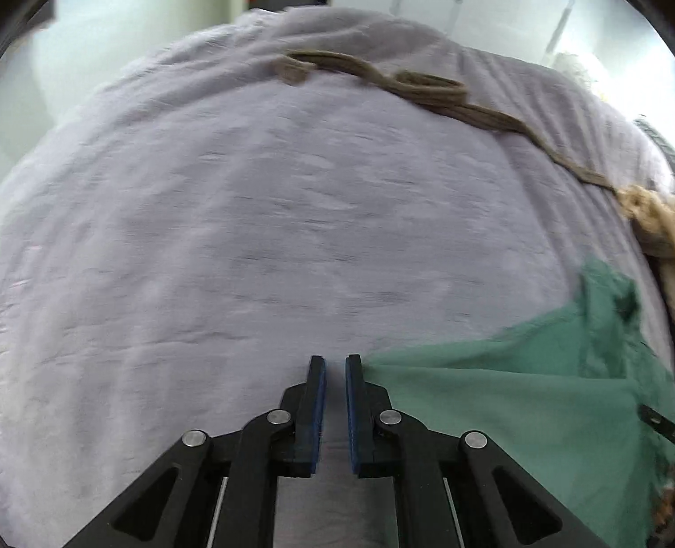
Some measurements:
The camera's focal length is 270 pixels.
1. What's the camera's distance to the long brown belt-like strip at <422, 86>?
The long brown belt-like strip at <422, 86> lies at roughly 33.0 cm from the camera.
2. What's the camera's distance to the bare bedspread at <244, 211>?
The bare bedspread at <244, 211> lies at roughly 17.0 cm from the camera.
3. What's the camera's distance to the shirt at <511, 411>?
The shirt at <511, 411> lies at roughly 12.4 cm from the camera.
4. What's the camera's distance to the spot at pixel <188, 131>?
The spot at pixel <188, 131> lies at roughly 21.5 cm from the camera.
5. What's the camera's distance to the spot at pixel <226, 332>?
The spot at pixel <226, 332> lies at roughly 12.7 cm from the camera.
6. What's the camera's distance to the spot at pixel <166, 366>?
The spot at pixel <166, 366> lies at roughly 11.2 cm from the camera.
